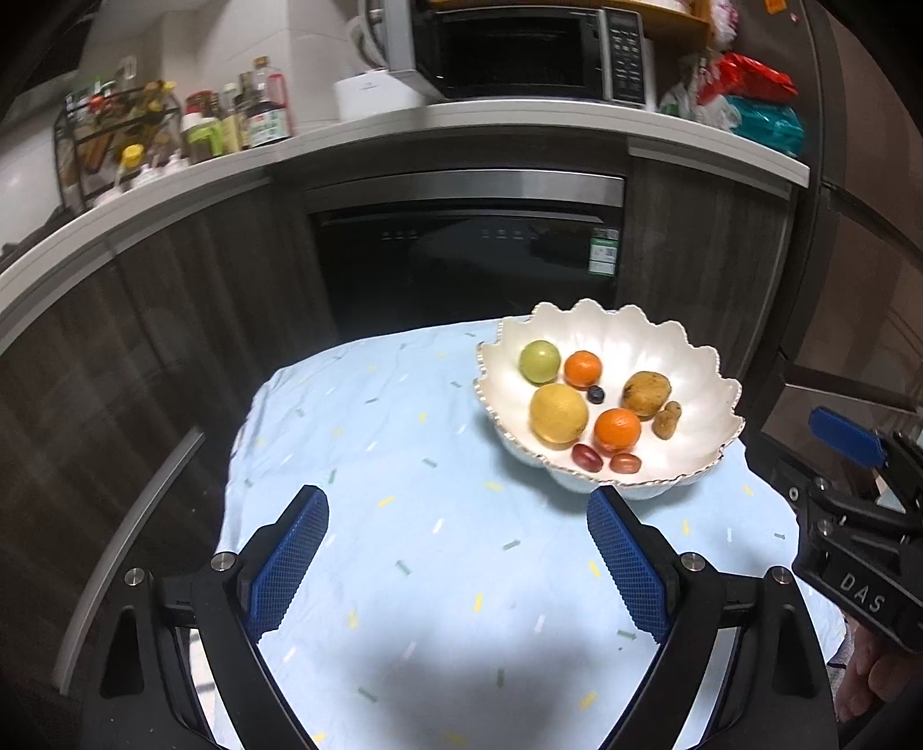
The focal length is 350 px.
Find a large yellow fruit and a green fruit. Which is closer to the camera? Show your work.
Large yellow fruit: pixel (558, 417), depth: about 30.9 cm
Green fruit: pixel (540, 361), depth: about 38.3 cm
Comparison: 30.9 < 38.3
Closer: large yellow fruit
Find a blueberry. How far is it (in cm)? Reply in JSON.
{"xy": [596, 394], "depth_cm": 37.2}
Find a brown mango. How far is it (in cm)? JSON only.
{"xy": [646, 394], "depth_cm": 33.1}
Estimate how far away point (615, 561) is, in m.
0.088
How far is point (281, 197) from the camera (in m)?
0.574
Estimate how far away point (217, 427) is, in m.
0.525
